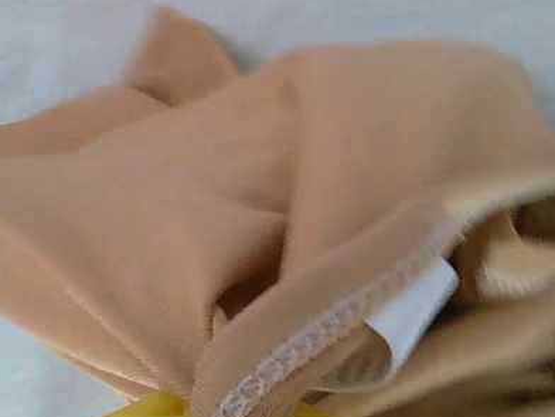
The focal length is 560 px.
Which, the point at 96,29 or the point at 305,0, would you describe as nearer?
the point at 305,0

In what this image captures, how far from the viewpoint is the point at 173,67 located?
374mm

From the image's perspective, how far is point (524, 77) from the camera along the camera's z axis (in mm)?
271

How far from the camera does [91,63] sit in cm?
42.4

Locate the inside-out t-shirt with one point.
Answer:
(115, 214)

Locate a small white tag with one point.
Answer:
(409, 312)

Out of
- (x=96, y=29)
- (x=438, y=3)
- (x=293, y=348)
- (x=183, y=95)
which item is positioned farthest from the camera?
(x=96, y=29)

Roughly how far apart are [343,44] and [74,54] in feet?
0.773

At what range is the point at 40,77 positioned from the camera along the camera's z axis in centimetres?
45.9

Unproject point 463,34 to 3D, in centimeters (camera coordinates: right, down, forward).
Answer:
(9.1, -8.6, 28.5)

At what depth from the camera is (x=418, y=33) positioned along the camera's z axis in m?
0.296

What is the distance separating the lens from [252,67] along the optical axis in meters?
0.349

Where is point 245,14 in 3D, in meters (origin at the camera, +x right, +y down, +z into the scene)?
(-0.020, -0.122, 0.348)

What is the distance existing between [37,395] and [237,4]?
0.393m

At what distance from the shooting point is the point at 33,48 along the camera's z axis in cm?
46.2

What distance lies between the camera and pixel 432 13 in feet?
0.957

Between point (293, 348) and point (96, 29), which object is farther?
point (96, 29)

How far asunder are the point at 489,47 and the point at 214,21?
0.170m

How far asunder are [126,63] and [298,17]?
145 mm
